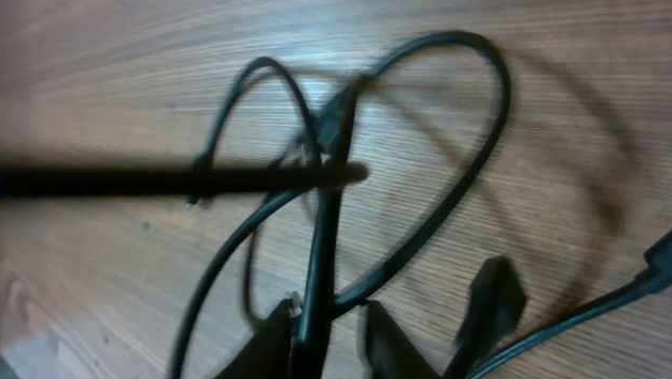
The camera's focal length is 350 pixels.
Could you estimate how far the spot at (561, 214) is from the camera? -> 13.9 cm
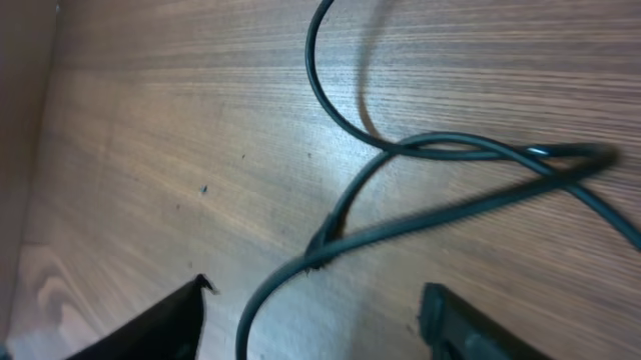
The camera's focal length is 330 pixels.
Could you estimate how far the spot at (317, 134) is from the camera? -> 23.2 cm
